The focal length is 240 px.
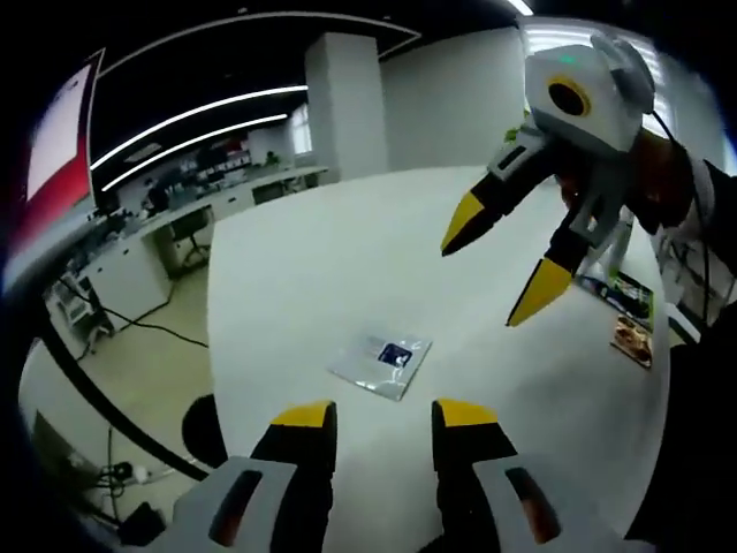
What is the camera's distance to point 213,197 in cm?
171.5

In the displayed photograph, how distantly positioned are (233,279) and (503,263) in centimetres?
39.8

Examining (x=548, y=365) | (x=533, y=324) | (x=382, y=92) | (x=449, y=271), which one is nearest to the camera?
(x=548, y=365)

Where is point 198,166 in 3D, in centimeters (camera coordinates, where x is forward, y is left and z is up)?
(340.5, 363.2, 250.1)

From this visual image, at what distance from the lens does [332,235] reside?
43.2cm

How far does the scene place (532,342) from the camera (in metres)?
0.183

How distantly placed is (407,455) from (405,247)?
288 mm

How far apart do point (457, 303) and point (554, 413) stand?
0.144 metres

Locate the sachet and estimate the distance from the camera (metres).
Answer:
(382, 363), 0.186 metres

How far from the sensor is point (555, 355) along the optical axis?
0.166 meters

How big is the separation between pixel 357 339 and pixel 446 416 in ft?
0.420

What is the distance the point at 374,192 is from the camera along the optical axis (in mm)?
720

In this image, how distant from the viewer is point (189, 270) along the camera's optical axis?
2272 mm

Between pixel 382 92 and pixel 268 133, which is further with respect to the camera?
pixel 268 133

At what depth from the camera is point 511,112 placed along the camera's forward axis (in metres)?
1.784

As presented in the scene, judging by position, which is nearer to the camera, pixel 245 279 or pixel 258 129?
pixel 245 279

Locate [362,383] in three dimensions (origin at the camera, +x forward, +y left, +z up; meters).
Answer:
(0.172, 0.013, -0.068)

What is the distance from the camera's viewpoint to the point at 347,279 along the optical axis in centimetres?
29.8
